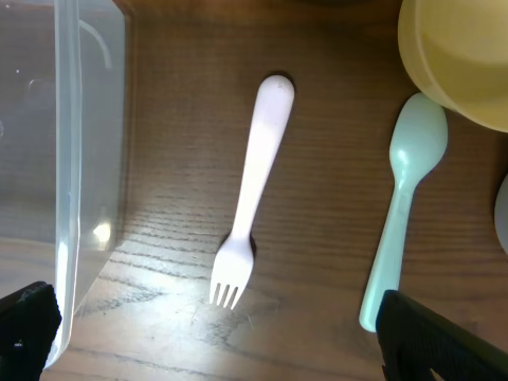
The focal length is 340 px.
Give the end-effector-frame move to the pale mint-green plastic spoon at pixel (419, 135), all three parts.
12.2 cm right, 1.6 cm up, 12.7 cm forward.
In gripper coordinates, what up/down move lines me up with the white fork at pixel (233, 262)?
6.7 cm down.
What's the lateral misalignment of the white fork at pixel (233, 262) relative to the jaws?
1.3 cm right.
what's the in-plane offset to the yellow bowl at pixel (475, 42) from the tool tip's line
15.1 cm right, 6.6 cm up.
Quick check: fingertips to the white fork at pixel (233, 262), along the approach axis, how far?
Approximately 11.4 cm.
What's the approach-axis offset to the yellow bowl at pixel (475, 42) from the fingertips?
Approximately 14.4 cm.
